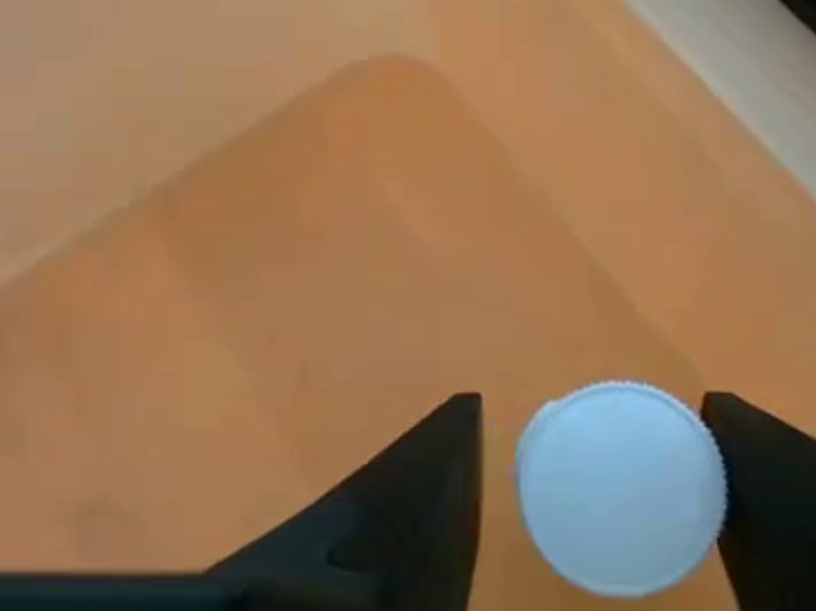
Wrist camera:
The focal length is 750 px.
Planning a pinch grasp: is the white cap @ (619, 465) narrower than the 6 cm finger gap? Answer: yes
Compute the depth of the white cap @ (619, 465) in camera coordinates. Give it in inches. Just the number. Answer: 3.6
